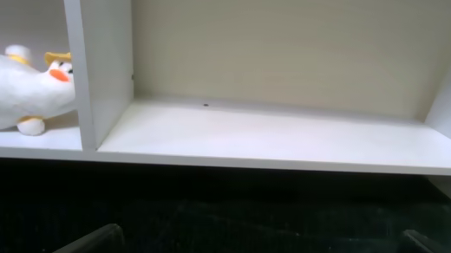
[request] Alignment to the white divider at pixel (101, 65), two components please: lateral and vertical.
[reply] left 17.1 cm, then up 0.7 cm
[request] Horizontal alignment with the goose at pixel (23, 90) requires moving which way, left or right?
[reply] left
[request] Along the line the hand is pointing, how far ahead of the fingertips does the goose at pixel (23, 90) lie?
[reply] 20.6 cm
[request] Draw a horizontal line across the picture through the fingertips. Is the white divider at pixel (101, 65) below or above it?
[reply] above
